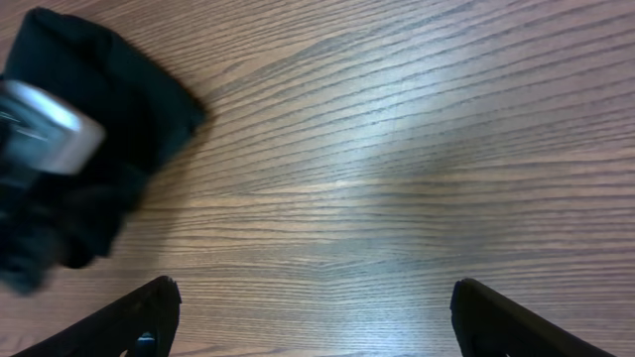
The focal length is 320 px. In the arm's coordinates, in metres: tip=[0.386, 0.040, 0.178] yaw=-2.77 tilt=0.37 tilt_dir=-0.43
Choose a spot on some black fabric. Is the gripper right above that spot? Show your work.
Black fabric: at (71, 58)
Going straight down, the gripper lands at: (374, 183)
Gap right in the picture ≈ -0.279 m
Gap up in the picture ≈ 0.111 m
Picture right, in the arm's axes = (cos(yaw), sin(yaw)) = (cos(-2.77), sin(-2.77)) = (-0.932, -0.363)
Picture up, in the arm's axes = (-sin(yaw), cos(yaw)) = (0.363, -0.932)
Move = gap right × picture right + gap up × picture up = -0.279 × (-0.932, -0.363) + 0.111 × (0.363, -0.932) = (0.300, -0.002) m
New position = tip + move = (0.386, 0.040) + (0.300, -0.002) = (0.686, 0.038) m
Distance to move = √(0.300² + (-0.002)²) = 0.300 m
Lined up (within 0.02 m)? 0.300 ≥ 0.02, so no
